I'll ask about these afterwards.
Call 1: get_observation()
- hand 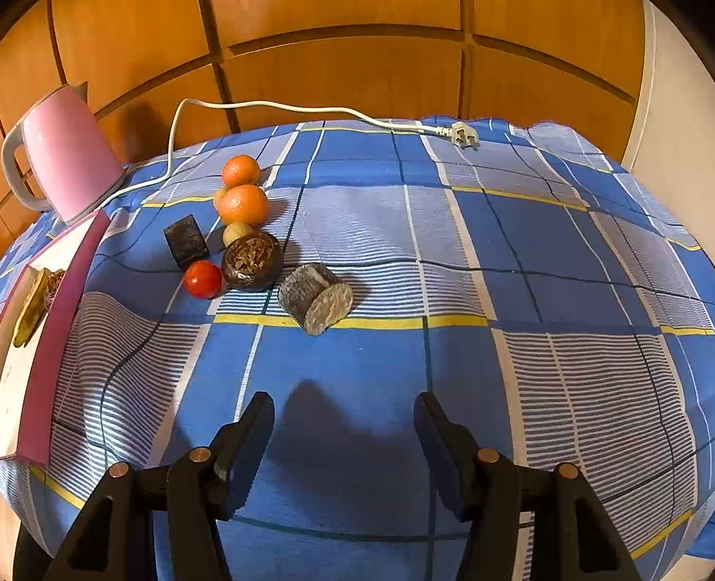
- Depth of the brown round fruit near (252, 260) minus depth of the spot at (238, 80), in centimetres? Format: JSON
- {"result_cm": -19.0}
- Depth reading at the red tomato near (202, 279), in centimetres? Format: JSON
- {"result_cm": 16.6}
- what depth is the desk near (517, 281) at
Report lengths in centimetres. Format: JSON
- {"result_cm": 17.8}
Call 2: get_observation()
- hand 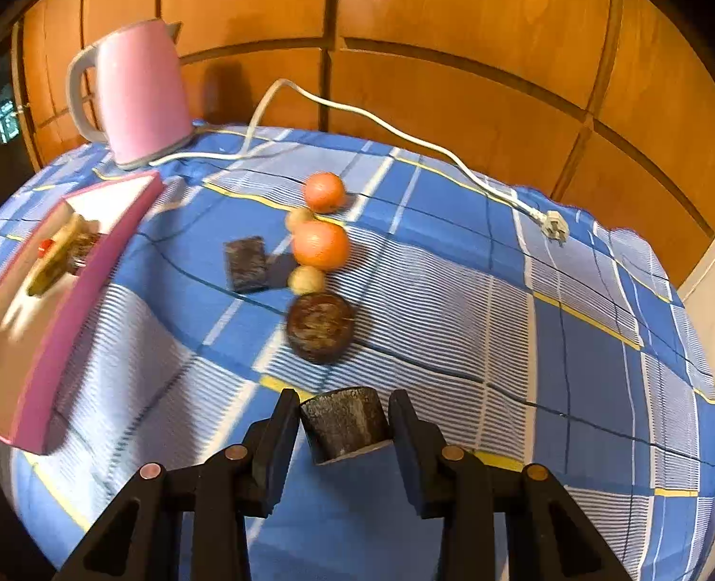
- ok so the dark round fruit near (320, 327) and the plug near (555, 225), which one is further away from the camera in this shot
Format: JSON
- {"result": "plug"}
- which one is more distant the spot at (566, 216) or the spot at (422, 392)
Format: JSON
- {"result": "spot at (566, 216)"}
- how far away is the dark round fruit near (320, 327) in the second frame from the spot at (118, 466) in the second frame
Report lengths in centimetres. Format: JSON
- {"result_cm": 12.8}
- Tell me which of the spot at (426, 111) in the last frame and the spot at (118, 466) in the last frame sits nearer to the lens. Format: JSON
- {"result": "spot at (118, 466) in the last frame"}
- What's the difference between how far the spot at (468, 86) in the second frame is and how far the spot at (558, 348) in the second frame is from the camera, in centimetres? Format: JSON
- {"result_cm": 12.1}
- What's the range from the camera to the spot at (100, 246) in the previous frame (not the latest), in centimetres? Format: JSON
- {"result_cm": 20.7}
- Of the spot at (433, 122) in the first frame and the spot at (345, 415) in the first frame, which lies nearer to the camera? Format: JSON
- {"result": "spot at (345, 415) in the first frame"}
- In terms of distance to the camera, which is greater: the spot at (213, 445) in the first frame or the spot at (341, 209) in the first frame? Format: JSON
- {"result": "spot at (341, 209) in the first frame"}
